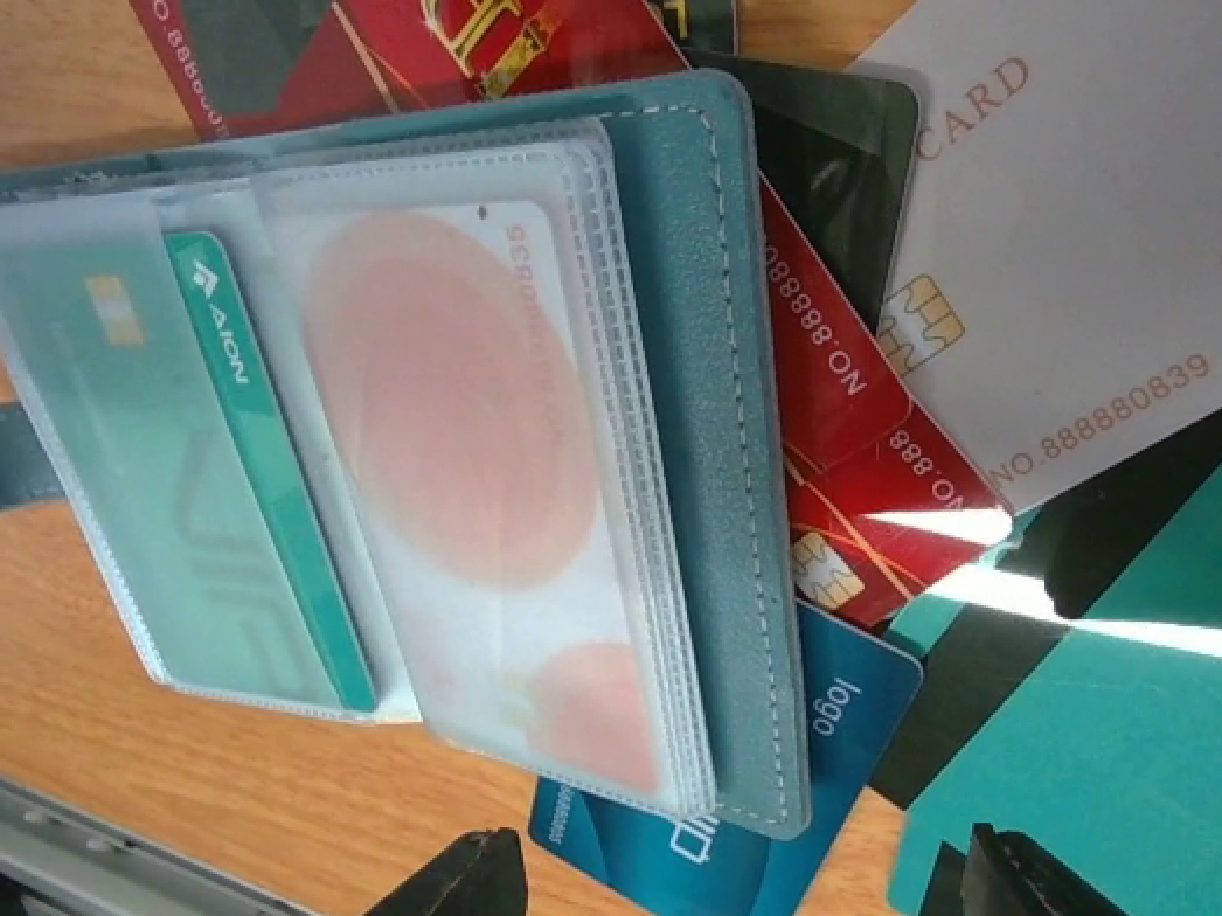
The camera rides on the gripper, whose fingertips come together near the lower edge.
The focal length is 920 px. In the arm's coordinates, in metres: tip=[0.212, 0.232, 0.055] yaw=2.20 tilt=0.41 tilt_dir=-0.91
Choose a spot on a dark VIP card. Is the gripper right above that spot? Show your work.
Dark VIP card: pixel (835, 134)
Where the gripper would land: (866, 666)
Gap right in the picture: about -0.008 m
Gap up in the picture: about 0.069 m
Picture right, in the arm's axes = (cos(yaw), sin(yaw)) = (cos(2.20), sin(2.20)) = (-0.589, 0.808)
Picture up, in the arm's axes = (-sin(yaw), cos(yaw)) = (-0.808, -0.589)
Move = gap right * picture right + gap up * picture up = -0.008 * (-0.589, 0.808) + 0.069 * (-0.808, -0.589) = (-0.051, -0.047) m
Target = tip + move = (0.212, 0.232) + (-0.051, -0.047) = (0.161, 0.185) m
Distance to move = sqrt((-0.051)^2 + (-0.047)^2) = 0.069 m
Lined up (within 0.02 m)? 0.069 >= 0.02, so no
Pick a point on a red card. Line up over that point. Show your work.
Red card: pixel (903, 512)
Where the gripper would land: (866, 666)
Gap right in the picture: about 0.003 m
Gap up in the picture: about 0.025 m
Picture right, in the arm's axes = (cos(yaw), sin(yaw)) = (cos(2.20), sin(2.20)) = (-0.589, 0.808)
Picture up, in the arm's axes = (-sin(yaw), cos(yaw)) = (-0.808, -0.589)
Move = gap right * picture right + gap up * picture up = 0.003 * (-0.589, 0.808) + 0.025 * (-0.808, -0.589) = (-0.022, -0.012) m
Target = tip + move = (0.212, 0.232) + (-0.022, -0.012) = (0.190, 0.220) m
Distance to move = sqrt((-0.022)^2 + (-0.012)^2) = 0.025 m
Lined up already (within 0.02 m)? 0.025 >= 0.02, so no
